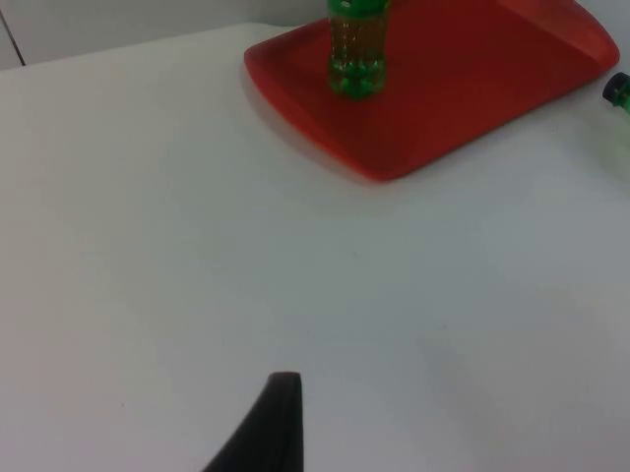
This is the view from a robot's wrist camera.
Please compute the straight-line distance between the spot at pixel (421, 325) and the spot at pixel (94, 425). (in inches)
10 inches
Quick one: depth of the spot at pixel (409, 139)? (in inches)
23 inches
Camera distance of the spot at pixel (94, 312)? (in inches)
19 inches
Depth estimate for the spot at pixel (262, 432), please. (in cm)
9 centimetres
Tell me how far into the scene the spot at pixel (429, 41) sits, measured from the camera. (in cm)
71 centimetres
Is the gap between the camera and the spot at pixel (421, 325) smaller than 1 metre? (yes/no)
Yes
